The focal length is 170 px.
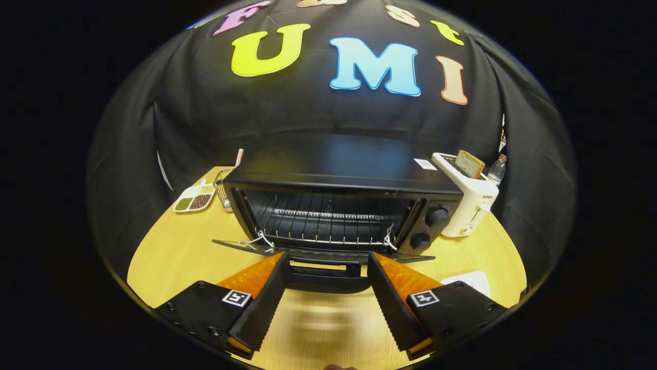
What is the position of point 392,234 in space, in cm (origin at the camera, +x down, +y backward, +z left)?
(8.4, -27.1, -10.5)

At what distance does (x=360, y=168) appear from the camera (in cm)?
21.9

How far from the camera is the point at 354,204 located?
35.9 cm

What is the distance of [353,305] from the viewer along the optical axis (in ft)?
0.694

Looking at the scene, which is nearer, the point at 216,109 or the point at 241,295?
the point at 241,295

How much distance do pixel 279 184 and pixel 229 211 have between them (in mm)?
304

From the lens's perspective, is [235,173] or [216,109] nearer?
[235,173]

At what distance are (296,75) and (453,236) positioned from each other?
0.741m

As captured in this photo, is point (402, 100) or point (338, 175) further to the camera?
point (402, 100)

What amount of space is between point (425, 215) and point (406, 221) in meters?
0.031

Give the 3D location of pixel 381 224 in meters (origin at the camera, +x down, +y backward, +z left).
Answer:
(0.073, -0.310, -0.093)

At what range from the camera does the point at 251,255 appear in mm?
287

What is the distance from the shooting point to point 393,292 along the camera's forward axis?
78mm

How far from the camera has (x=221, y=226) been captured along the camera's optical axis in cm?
34.5

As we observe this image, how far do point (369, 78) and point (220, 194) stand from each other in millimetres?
648

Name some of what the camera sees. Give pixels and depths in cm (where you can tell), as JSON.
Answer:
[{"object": "plastic bottle", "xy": [497, 169]}, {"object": "wire rack", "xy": [324, 226]}, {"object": "wooden table", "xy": [175, 252]}, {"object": "white pop-up toaster", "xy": [469, 200], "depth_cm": 26.4}, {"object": "black toaster oven", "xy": [339, 205], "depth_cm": 36.0}]

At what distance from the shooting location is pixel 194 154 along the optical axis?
53.0cm

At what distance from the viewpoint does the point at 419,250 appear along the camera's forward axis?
0.252 meters
